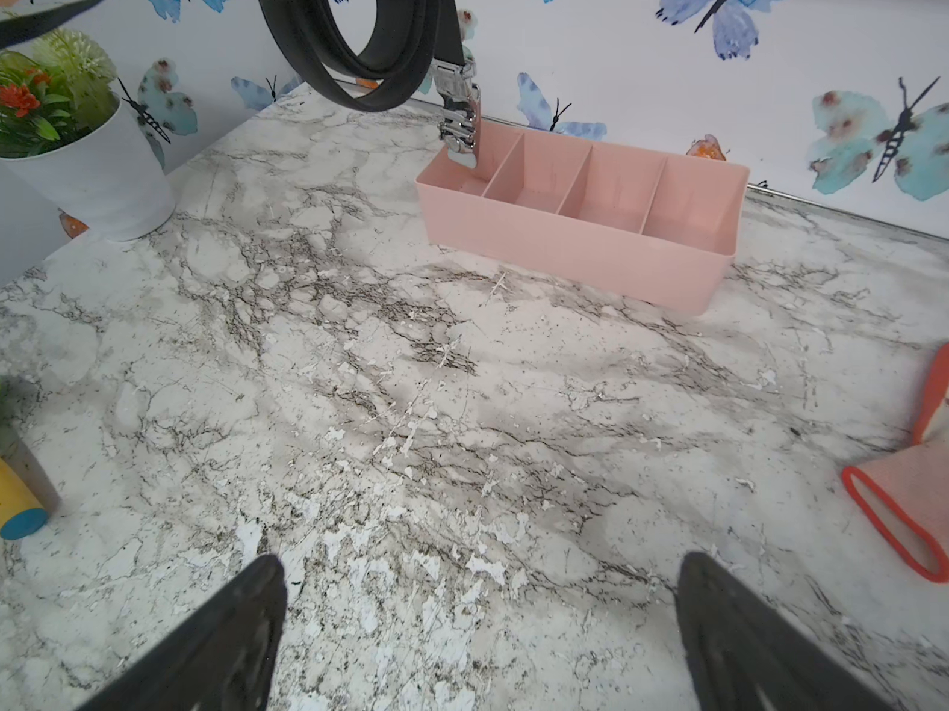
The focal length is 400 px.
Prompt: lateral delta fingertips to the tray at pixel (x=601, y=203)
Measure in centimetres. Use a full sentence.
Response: Measured sideways from the fingers, the position of the tray at pixel (x=601, y=203) is 13.7 cm to the right.

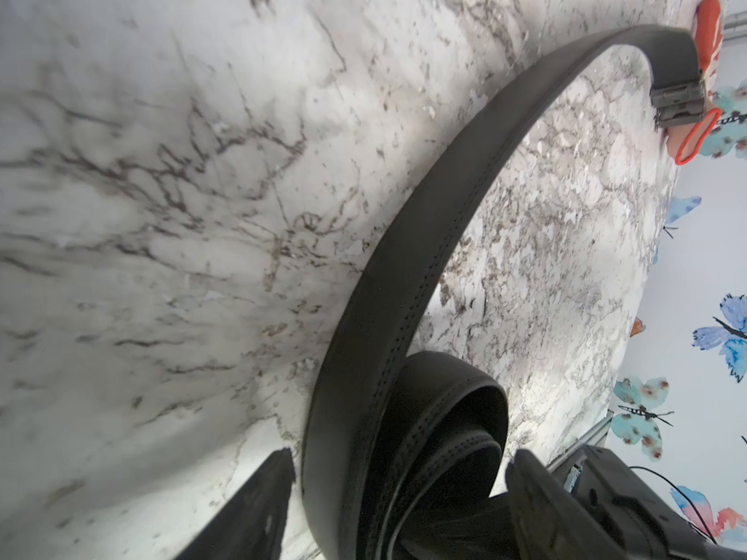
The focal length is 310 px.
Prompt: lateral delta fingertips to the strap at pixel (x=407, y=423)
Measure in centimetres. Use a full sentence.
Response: Measured sideways from the fingers, the position of the strap at pixel (x=407, y=423) is 0.5 cm to the right.

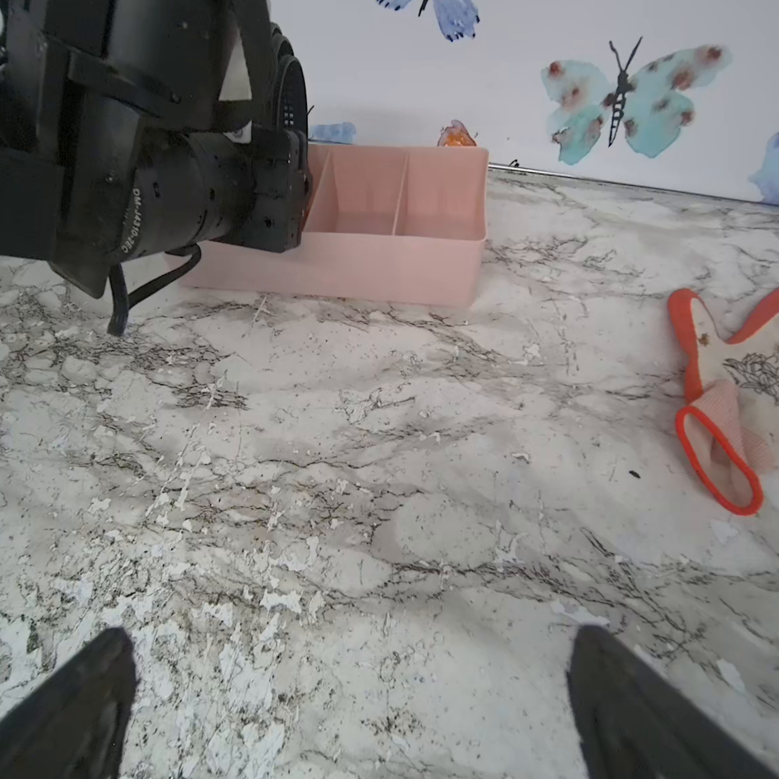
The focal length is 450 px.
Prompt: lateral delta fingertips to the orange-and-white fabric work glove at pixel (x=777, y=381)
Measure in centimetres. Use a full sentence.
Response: Measured sideways from the fingers, the position of the orange-and-white fabric work glove at pixel (x=777, y=381) is 30.5 cm to the right.

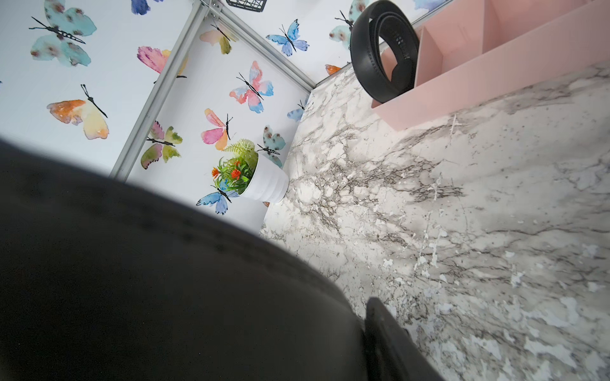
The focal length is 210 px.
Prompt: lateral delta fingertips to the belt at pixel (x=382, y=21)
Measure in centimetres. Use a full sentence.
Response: Measured sideways from the fingers, the position of the belt at pixel (x=382, y=21) is 9.7 cm to the right.

